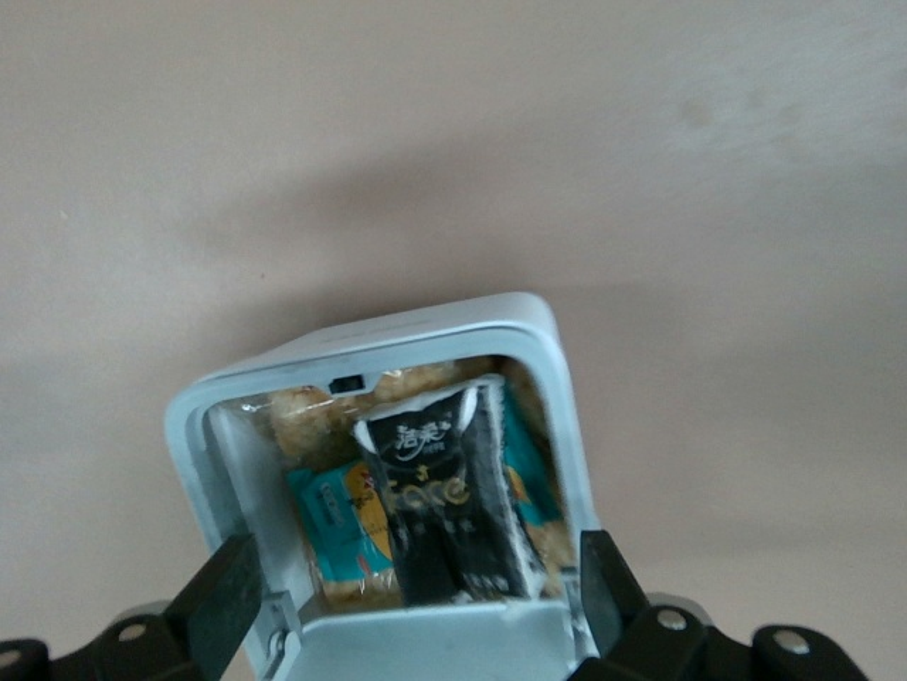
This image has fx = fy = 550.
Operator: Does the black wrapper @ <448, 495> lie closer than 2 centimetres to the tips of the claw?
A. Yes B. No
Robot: B.
